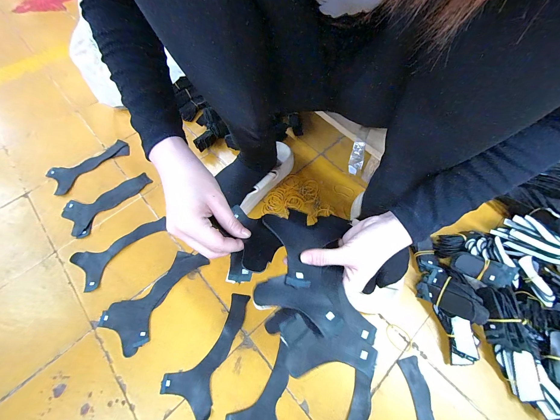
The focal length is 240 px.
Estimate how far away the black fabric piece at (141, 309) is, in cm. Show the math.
Endpoints: (117, 334), (204, 256)
Real span ≈ 22.4 cm
Span in pixels = √((204 − 117)² + (334 − 256)²) = 117 px
Distance from the camera = focal length × real span / span in pixels = 240 × 22.4 / 117 = 45.9 cm
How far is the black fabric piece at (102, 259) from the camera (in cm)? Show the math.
Endpoints: (72, 263), (165, 218)
Real span ≈ 21.8 cm
Span in pixels = √((165 − 72)² + (263 − 218)²) = 103 px
Distance from the camera = focal length × real span / span in pixels = 240 × 21.8 / 103 = 50.8 cm
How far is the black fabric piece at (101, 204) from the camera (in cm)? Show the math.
Endpoints: (71, 234), (145, 173)
Real span ≈ 22.7 cm
Span in pixels = √((145 − 71)² + (234 − 173)²) = 96 px
Distance from the camera = focal length × real span / span in pixels = 240 × 22.7 / 96 = 56.8 cm
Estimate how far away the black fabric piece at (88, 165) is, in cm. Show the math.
Endpoints: (49, 177), (128, 144)
Real span ≈ 21.6 cm
Span in pixels = √((128 − 49)² + (177 − 144)²) = 86 px
Distance from the camera = focal length × real span / span in pixels = 240 × 21.6 / 86 = 60.3 cm
